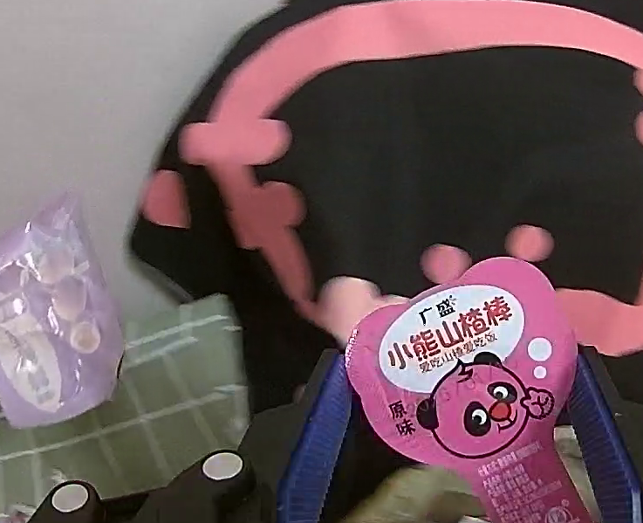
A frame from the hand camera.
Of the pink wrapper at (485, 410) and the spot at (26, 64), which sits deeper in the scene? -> The spot at (26, 64)
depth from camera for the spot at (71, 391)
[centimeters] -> 19.3 centimeters
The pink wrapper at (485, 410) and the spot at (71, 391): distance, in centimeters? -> 16.0 centimeters
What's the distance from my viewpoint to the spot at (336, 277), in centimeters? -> 25.7 centimeters
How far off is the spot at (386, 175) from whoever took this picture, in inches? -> 10.0 inches
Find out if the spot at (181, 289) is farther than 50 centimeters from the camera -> No
